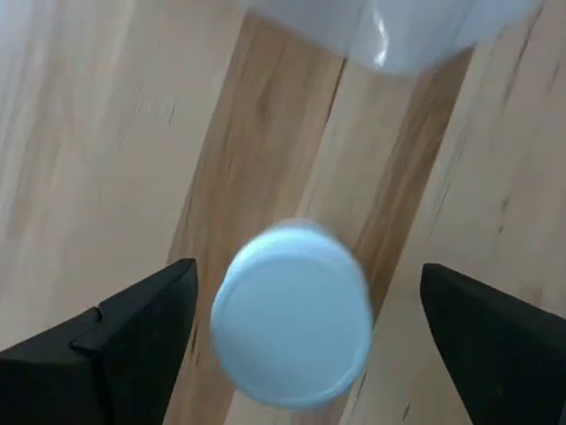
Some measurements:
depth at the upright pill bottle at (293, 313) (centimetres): 9
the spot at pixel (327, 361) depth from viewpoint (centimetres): 8
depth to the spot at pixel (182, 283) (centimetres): 9
